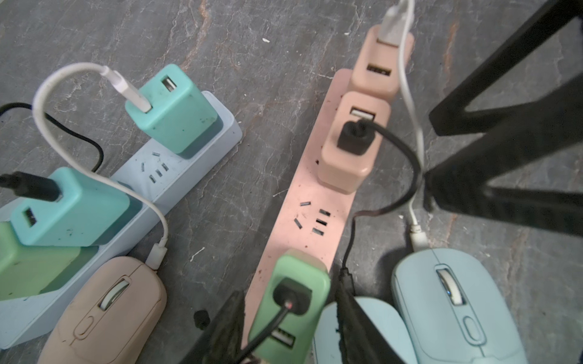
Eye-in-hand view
To reach the tan adapter at 376,69, the hand has to go right.
Seen from the wrist camera, the pink power strip at 312,195 is offset from the fingertips by 16 mm right.
In the end effector's own frame, reaching the blue power strip at 189,164 takes a move of 78 mm left, 28 mm up and 87 mm forward.
The along-axis distance from the fingertips to the pink power strip at 312,195 works out to 62 mm.
The gripper's remaining advance to be level with the tan adapter at 376,69 is 62 mm.
Per the wrist feed, pointing the jaws at the pink power strip at 312,195 needs a move up.
